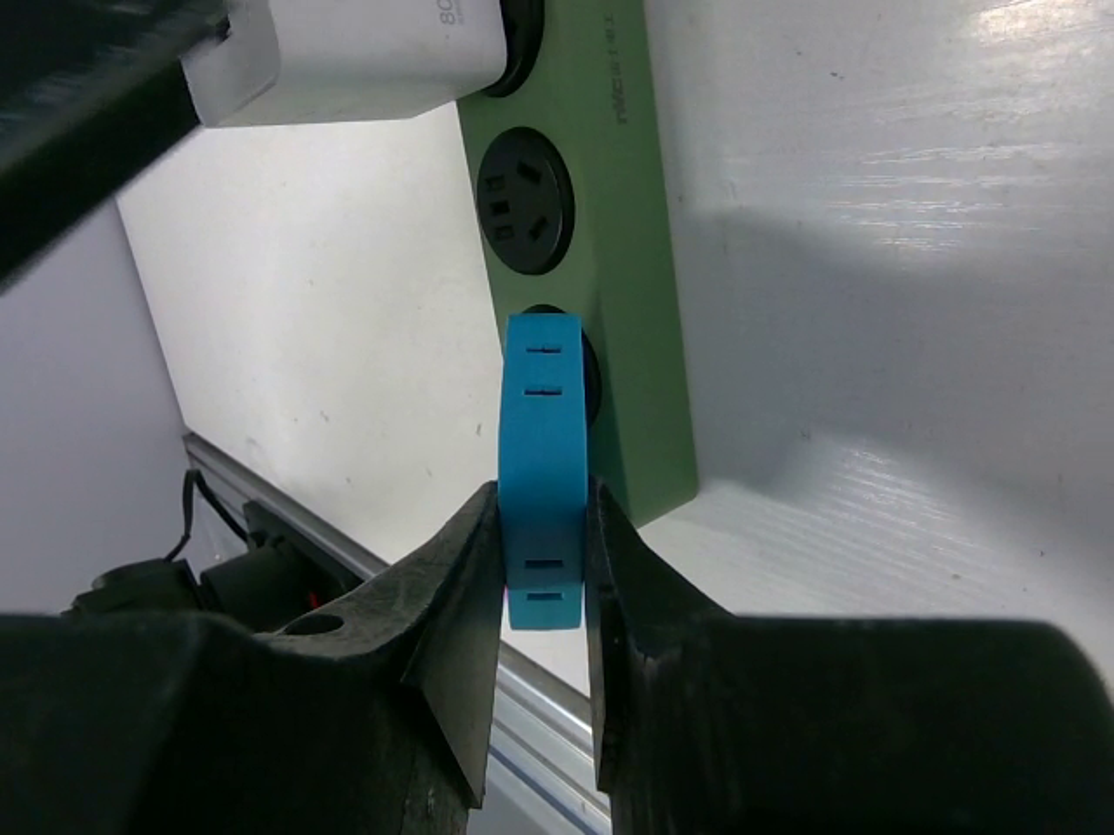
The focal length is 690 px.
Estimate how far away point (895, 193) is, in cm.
13.7
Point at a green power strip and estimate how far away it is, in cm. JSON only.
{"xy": [585, 96], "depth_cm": 16.2}
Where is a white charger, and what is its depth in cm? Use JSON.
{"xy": [296, 61], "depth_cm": 13.5}
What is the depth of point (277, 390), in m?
0.46
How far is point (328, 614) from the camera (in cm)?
7.7
